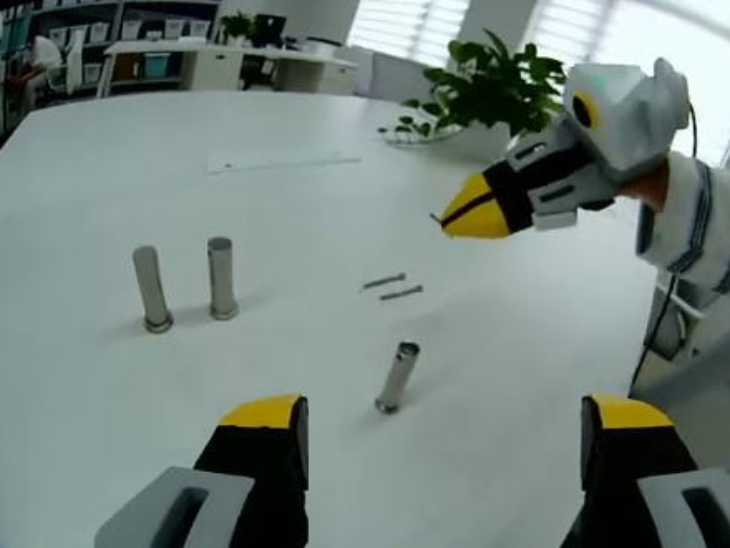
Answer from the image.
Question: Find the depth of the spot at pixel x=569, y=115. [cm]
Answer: around 20.1 cm

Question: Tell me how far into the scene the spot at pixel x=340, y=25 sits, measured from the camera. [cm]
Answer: around 379.9 cm

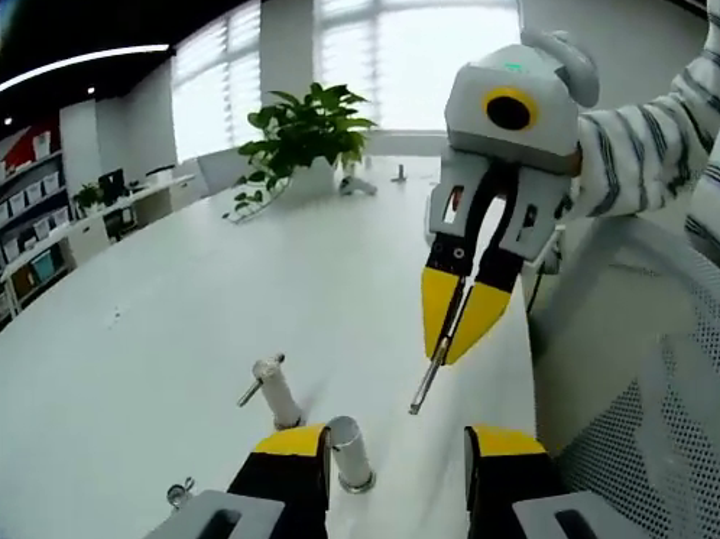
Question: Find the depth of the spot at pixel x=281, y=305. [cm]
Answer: around 38.0 cm

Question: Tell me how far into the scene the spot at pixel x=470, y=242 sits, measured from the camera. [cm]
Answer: around 16.7 cm

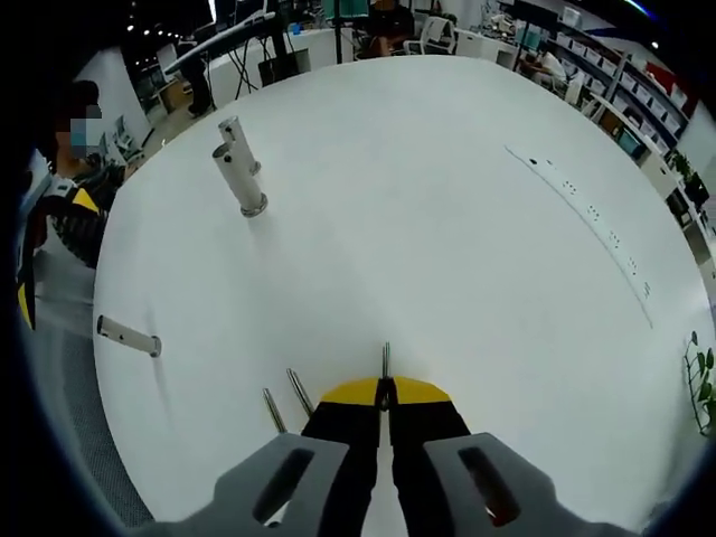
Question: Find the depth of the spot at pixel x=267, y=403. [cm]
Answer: around 11.5 cm

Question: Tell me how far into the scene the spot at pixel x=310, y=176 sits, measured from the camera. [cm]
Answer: around 19.3 cm

